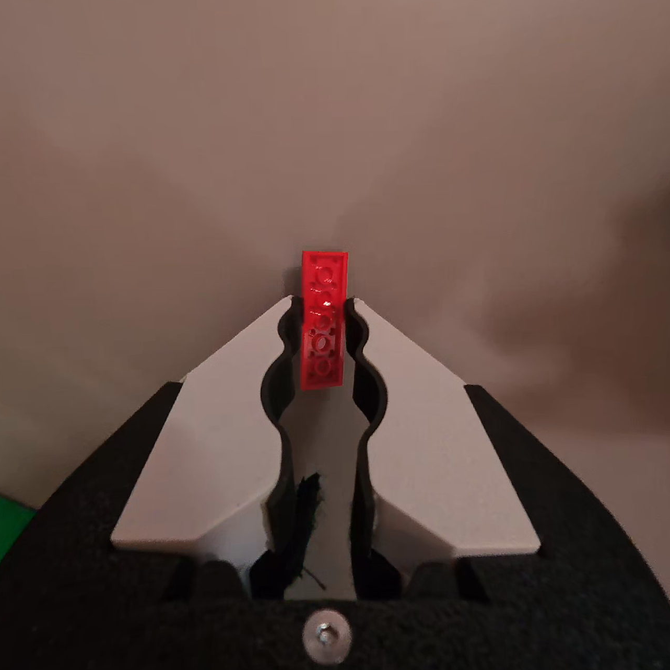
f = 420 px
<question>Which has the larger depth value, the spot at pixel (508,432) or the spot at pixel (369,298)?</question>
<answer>The spot at pixel (369,298).</answer>
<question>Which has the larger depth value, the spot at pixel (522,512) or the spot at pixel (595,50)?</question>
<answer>The spot at pixel (595,50).</answer>
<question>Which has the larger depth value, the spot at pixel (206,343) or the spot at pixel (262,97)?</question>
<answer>The spot at pixel (206,343).</answer>
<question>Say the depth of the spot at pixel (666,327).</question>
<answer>7.1 in.</answer>
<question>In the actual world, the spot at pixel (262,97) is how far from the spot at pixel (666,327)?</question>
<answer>7.2 in.</answer>
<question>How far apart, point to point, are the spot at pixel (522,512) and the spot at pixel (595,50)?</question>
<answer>5.9 in.</answer>
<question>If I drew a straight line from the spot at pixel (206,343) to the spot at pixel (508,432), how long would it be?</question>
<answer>4.5 in.</answer>
